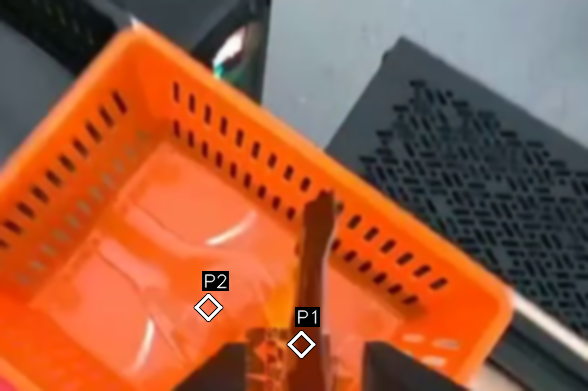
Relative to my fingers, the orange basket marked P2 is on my left.
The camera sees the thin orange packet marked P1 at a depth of 107 millimeters.
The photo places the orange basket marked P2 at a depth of 223 millimeters.
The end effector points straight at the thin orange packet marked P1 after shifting 0 millimeters to the left and 5 millimeters up.
